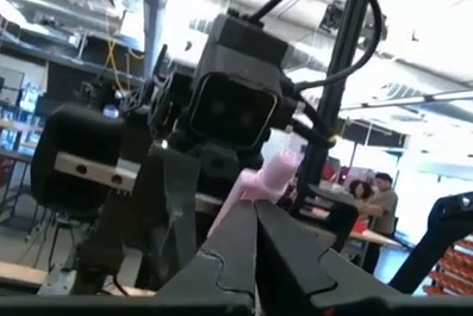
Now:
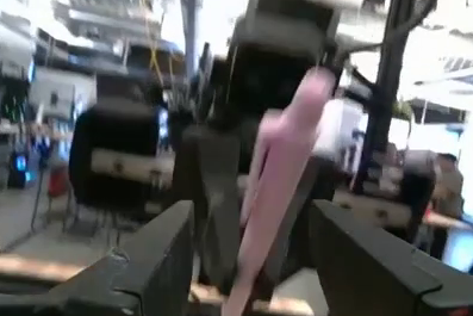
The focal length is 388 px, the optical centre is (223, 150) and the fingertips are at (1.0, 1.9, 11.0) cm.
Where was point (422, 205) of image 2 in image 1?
[346, 231]
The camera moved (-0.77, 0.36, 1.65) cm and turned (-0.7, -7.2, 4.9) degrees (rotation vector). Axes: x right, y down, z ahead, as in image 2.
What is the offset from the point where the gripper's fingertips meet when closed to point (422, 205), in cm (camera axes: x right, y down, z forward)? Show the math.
Match in image 1: (346, 231)
Lens distortion: too large to triangulate
Depth by eye ≈ 19.8 cm
Right of the camera = (x - centre x) × depth / focal length = (422 - 223) × 19.8 / 388 = 10.2 cm
Down from the camera = (y - centre y) × depth / focal length = (205 - 150) × 19.8 / 388 = 2.8 cm
From the fingertips = (right, down, depth) - fingertips = (10.2, 2.8, 19.8) - (1.0, 1.9, 11.0) = (9.2, 0.9, 8.8) cm
Between the fingers? no
